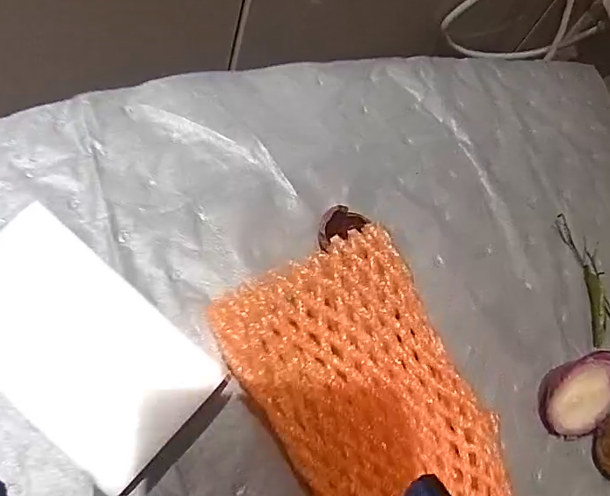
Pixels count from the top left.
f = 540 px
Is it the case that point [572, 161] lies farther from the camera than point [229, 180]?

Yes.

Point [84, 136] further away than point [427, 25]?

No.

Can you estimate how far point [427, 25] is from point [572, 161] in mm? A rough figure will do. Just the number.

174

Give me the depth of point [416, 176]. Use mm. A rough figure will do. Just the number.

274

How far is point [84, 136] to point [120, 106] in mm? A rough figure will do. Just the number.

24

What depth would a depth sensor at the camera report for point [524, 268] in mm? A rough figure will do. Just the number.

272

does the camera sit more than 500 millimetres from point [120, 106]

No.

